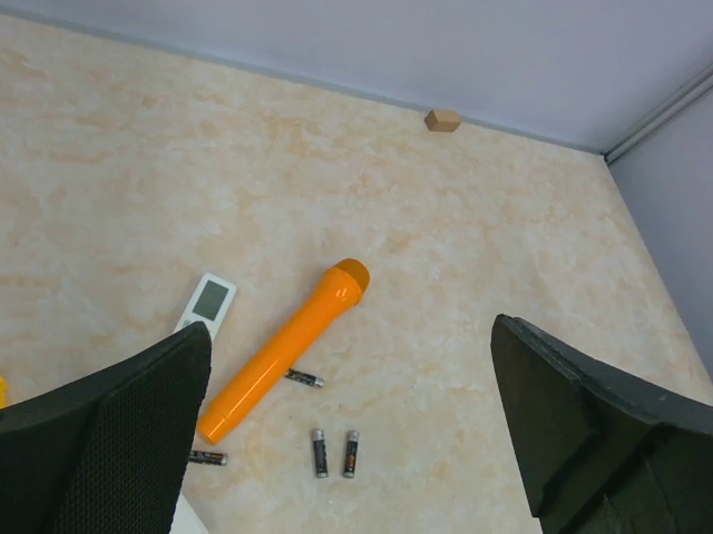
Express, in the camera's frame, the shift needed to bring the batteries near (320,453) to the location of the remote control near (208,303): left/right, up/down, forward/back. No need to be exact.
11 centimeters left, 14 centimeters up and 1 centimeter forward.
In this image, should the gripper shift left or right to widen the gap between itself and the smooth orange tube?
Right.
Judging by the image, which way, down or up, should the smooth orange tube go to reach the batteries?
Down.
